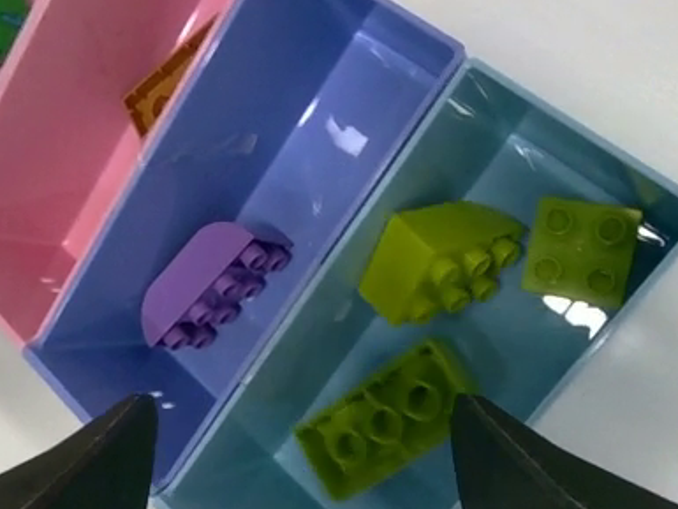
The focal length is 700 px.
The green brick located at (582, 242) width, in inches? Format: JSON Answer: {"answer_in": 1.2}
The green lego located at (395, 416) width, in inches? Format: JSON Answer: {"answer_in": 1.2}
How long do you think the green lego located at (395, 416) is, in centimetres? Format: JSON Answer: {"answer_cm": 6.3}
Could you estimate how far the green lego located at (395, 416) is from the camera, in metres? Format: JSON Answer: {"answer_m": 0.233}
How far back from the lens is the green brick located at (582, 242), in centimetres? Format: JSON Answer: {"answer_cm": 21.6}
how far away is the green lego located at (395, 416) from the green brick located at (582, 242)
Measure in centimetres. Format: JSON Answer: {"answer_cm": 8.2}
